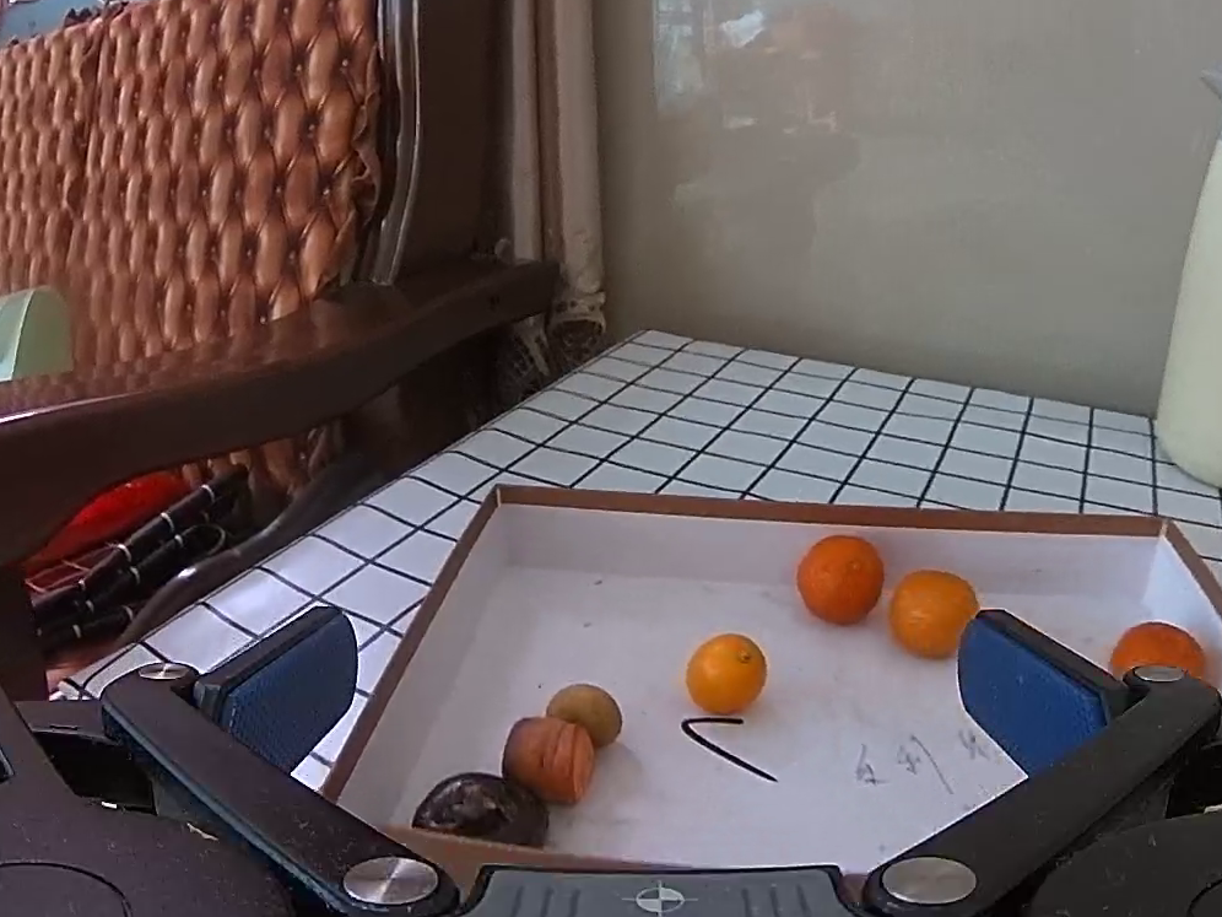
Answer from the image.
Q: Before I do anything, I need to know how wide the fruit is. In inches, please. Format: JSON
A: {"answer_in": 1.3}
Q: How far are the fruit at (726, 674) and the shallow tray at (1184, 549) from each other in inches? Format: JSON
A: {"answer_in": 8.8}
